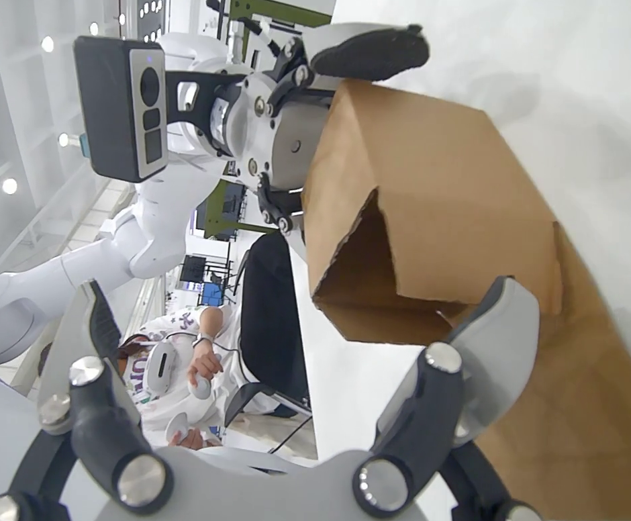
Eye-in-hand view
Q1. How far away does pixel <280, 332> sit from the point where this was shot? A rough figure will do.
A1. 32 inches

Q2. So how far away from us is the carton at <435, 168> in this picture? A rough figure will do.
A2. 5 inches

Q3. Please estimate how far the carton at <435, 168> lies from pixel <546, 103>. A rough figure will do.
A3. 2 inches

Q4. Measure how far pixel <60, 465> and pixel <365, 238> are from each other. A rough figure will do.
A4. 5 inches

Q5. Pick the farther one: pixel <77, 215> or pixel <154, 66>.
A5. pixel <77, 215>

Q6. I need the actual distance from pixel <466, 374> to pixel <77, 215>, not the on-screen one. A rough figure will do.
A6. 254 inches

